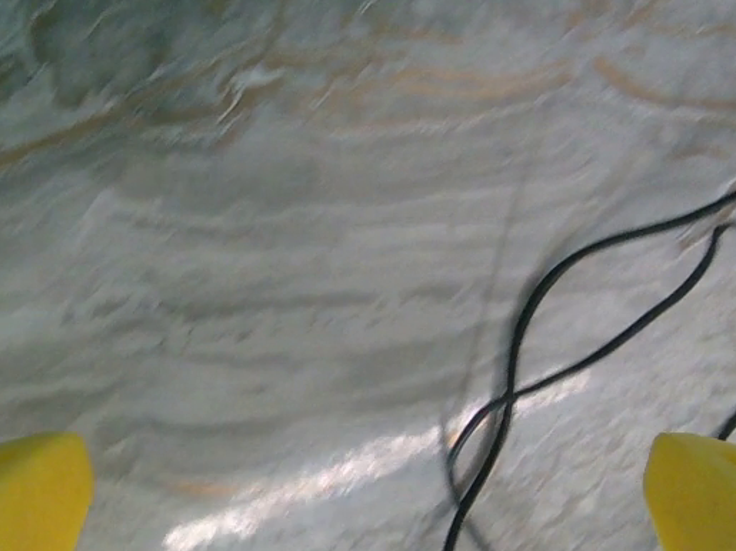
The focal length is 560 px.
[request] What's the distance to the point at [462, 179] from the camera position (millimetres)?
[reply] Depth: 124 millimetres.
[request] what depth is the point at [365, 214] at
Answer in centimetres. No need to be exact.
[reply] Looks like 12 centimetres.
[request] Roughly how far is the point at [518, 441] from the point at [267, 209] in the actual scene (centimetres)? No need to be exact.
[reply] Roughly 8 centimetres in a straight line.
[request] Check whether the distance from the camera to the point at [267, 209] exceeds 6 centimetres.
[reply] yep
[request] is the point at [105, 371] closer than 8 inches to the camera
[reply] yep
